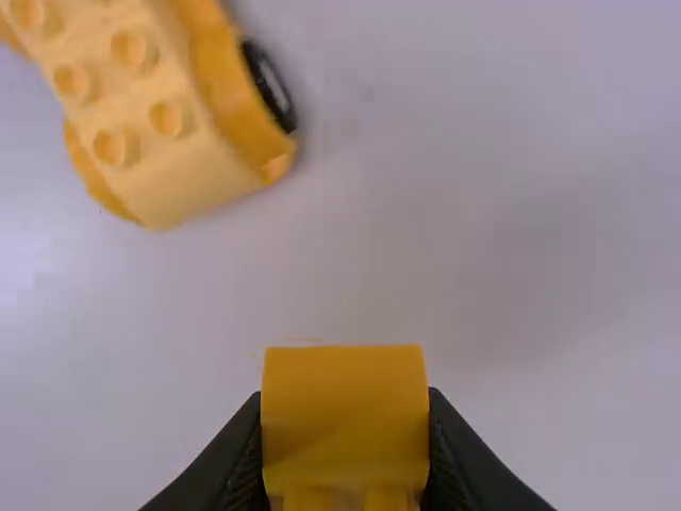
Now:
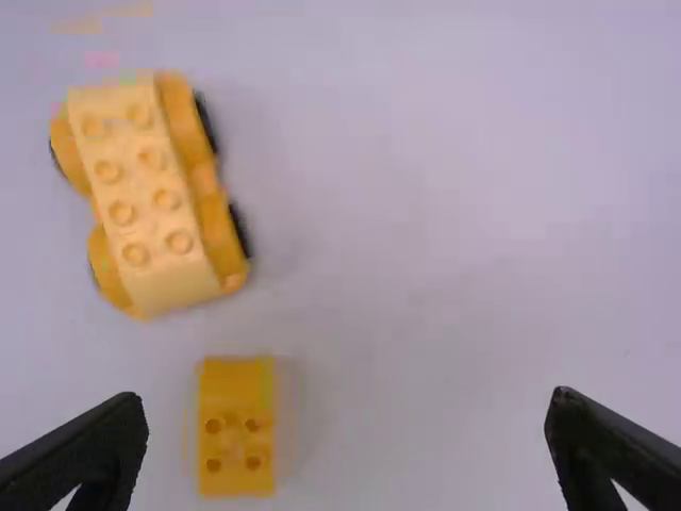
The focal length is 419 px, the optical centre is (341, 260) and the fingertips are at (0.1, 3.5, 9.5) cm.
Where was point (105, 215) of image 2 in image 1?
[55, 89]
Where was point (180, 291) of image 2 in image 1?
[192, 189]
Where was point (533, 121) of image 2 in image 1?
out of view
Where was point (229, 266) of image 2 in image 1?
[262, 146]
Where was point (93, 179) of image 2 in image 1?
[19, 31]
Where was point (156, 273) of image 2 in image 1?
[151, 172]
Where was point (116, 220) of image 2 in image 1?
[73, 96]
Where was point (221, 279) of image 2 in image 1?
[256, 169]
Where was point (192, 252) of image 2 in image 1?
[194, 134]
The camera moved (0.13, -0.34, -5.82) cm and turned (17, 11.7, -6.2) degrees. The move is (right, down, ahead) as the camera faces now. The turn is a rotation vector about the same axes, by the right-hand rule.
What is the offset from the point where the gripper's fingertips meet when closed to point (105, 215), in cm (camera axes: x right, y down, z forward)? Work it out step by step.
Same point in image 1: (55, 89)
Lens distortion: small
Corrected for the turn = (55, 89) rotated by (-17, -11.7, 6.2) degrees = (-40, 169)
Disparity in x = -40 - 105 = -145 px
Pixels from centre = -40 - 341 = -381 px
Depth = (focal length * move right - pixels from centre * move ahead) / disparity = (419 * 0.13 - (-381) * (-5.82)) / (-145) = (54.47 - 2217.42) / (-145) = -2162.95 / (-145) = 14.9 cm
Right of the camera = (x - centre x) * depth / focal length = (105 - 341) * 14.9 / 419 = -8.4 cm
Down from the camera = (y - centre y) * depth / focal length = (215 - 260) * 14.9 / 419 = -1.6 cm
Offset = (right, down, depth) - fingertips = (-8.4, -1.6, 14.9) - (0.1, 3.5, 9.5) = (-8.5, -5.1, 5.4) cm
If I closed now, would that point be between the fingertips? no
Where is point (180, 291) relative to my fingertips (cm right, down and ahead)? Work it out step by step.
Same point in image 1: (192, 189)
Lens distortion: small
Corrected for the turn = (192, 189) rotated by (-17, -11.7, 6.2) degrees = (92, 292)
Disparity in x = 92 - 180 = -88 px
Pixels from centre = 92 - 341 = -249 px
Depth = (focal length * move right - pixels from centre * move ahead) / disparity = (419 * 0.13 - (-249) * (-5.82)) / (-88) = (54.47 - 1449.18) / (-88) = -1394.71 / (-88) = 15.8 cm
Right of the camera = (x - centre x) * depth / focal length = (180 - 341) * 15.8 / 419 = -6.1 cm
Down from the camera = (y - centre y) * depth / focal length = (291 - 260) * 15.8 / 419 = 1.2 cm
Offset = (right, down, depth) - fingertips = (-6.1, 1.2, 15.8) - (0.1, 3.5, 9.5) = (-6.2, -2.3, 6.3) cm
If I closed now, would that point be between the fingertips? no
